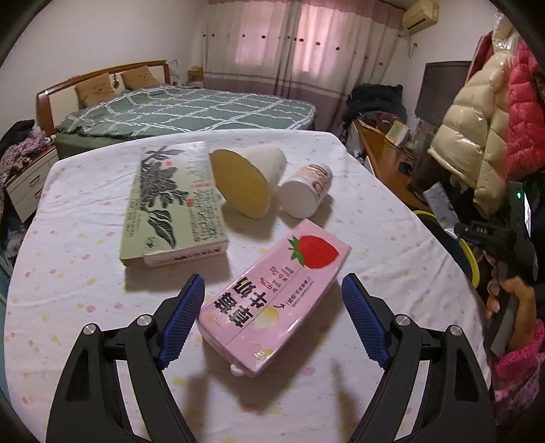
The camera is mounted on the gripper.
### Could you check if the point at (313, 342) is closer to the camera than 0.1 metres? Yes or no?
no

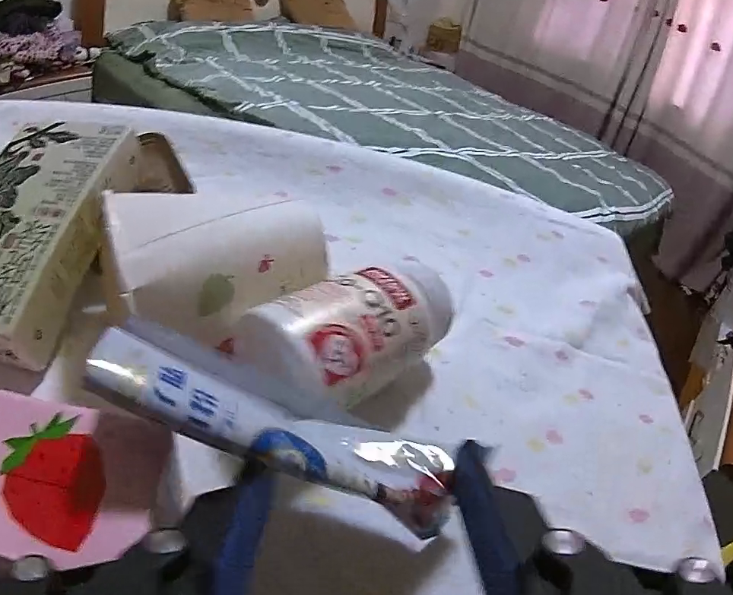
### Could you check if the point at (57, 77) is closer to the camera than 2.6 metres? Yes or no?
yes

